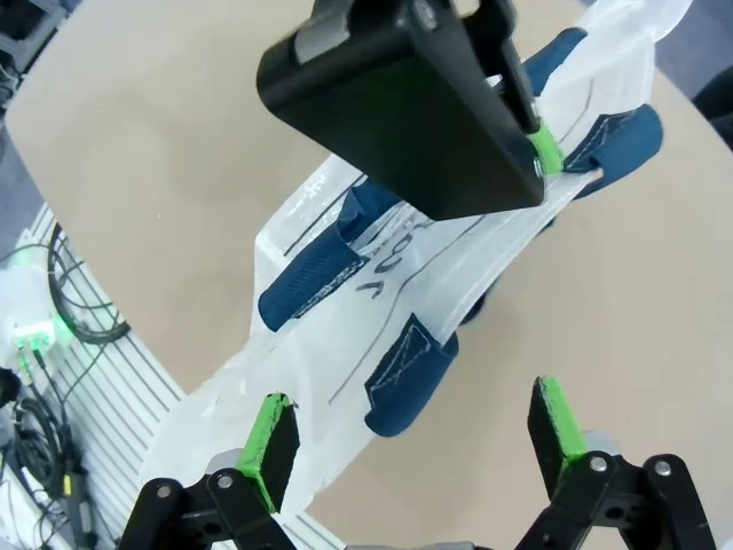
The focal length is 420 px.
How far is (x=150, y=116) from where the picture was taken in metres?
0.431

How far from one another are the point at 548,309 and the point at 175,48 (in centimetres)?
51.9

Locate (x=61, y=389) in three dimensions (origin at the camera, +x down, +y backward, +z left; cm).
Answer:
(19.3, -63.6, 56.8)

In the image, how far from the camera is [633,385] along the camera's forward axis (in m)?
0.318

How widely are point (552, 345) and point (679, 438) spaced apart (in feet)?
0.582

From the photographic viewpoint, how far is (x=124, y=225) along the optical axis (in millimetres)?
431

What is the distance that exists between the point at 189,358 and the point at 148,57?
38.8 cm

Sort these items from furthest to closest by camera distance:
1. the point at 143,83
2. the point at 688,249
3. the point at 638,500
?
the point at 143,83, the point at 688,249, the point at 638,500

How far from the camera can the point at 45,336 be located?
604mm

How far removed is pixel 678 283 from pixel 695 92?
4.844ft

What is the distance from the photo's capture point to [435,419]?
35.6cm

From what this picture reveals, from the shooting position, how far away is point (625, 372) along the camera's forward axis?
321 mm

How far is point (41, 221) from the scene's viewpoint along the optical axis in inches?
25.86

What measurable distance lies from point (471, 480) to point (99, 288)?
2.044 feet

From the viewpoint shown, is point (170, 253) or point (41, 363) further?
point (41, 363)

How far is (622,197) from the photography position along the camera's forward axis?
1.073ft

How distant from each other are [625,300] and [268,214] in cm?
34.6

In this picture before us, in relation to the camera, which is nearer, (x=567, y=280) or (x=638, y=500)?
(x=638, y=500)

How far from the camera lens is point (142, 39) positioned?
0.446 m

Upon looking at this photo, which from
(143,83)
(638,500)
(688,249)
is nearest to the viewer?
(638,500)

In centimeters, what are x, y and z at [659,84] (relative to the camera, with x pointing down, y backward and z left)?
(-21.2, -31.7, -31.2)

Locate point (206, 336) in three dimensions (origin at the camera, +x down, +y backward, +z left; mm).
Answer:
(49, -404, 156)

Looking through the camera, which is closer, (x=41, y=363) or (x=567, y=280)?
(x=567, y=280)
